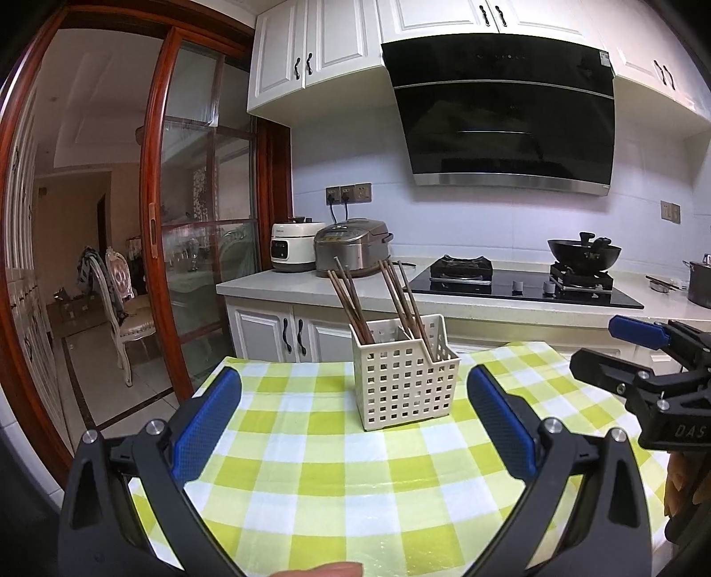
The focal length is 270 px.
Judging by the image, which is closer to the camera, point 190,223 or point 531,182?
point 531,182

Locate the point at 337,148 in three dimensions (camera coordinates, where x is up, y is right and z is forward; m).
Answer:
(0.759, -0.093, 1.310)

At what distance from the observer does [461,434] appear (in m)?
0.34

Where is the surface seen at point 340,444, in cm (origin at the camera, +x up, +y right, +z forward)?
(-21.5, -2.0, 34.7)

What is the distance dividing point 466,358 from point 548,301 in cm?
30.4

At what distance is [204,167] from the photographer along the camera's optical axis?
1075 millimetres

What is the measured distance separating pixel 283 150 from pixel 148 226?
0.90 meters

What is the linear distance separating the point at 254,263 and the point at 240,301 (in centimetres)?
52.3

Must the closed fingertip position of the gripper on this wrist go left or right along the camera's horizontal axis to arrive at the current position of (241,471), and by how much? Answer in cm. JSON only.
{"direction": "left", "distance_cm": 15.0}

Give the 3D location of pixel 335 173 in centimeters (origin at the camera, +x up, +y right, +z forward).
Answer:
(62.8, -9.9, 135.0)

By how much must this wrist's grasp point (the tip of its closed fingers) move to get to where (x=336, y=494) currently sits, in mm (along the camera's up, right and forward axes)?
(-203, -21, 127)

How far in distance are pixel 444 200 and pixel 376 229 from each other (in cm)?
37.3

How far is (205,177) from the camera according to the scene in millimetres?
1096

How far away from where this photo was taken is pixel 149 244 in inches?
33.56

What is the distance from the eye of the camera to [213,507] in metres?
0.22

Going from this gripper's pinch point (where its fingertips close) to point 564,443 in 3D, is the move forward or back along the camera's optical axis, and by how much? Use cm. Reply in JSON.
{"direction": "back", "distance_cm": 7.5}

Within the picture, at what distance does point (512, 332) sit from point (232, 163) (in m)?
1.45

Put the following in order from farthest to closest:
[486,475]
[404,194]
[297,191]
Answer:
[297,191], [404,194], [486,475]

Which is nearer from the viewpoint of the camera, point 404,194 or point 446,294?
point 446,294

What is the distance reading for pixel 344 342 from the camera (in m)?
0.86

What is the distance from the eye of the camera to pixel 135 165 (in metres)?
2.99

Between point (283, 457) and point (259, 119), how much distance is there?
1617 millimetres

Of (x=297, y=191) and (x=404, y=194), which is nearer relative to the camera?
(x=404, y=194)

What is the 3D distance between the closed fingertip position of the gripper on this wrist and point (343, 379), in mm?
416

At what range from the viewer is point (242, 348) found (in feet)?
3.68

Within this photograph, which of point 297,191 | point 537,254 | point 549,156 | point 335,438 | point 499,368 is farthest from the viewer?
point 297,191

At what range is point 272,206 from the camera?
1.48m
